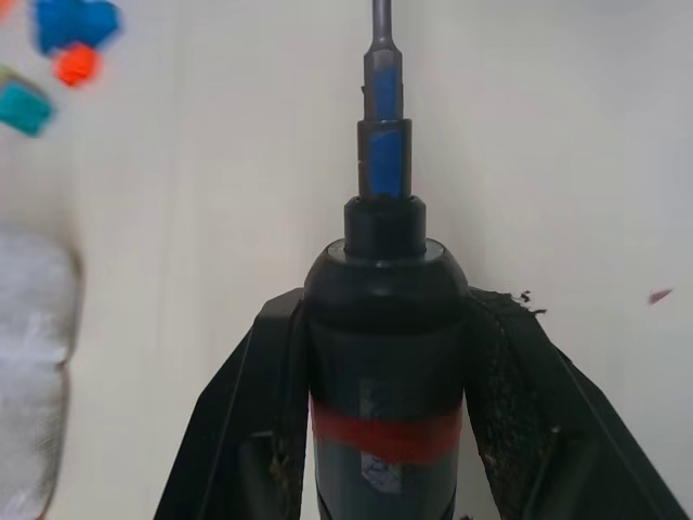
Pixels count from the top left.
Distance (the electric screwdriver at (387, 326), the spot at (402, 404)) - 0.016 m
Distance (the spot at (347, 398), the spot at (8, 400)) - 0.233 m
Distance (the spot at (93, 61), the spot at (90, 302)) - 0.210 m
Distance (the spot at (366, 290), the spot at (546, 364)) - 0.031 m
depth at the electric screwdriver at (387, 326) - 0.075 m
